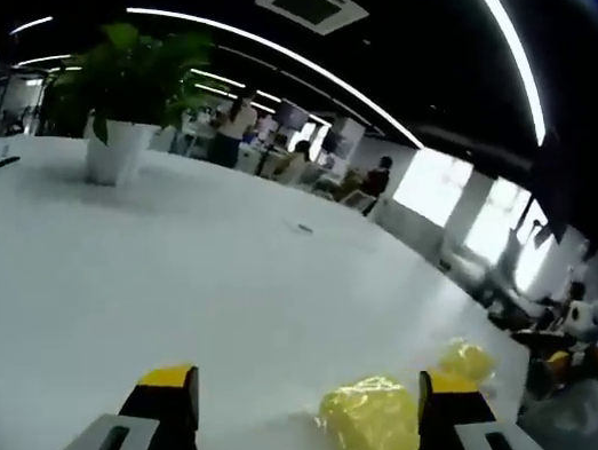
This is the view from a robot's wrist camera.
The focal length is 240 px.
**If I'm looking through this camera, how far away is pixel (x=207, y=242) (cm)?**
~33.2 cm

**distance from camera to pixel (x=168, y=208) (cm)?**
~37.6 cm

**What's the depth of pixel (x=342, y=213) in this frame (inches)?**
~40.9 in

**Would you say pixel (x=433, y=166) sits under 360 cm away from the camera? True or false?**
false

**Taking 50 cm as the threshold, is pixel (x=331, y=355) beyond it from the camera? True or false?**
false

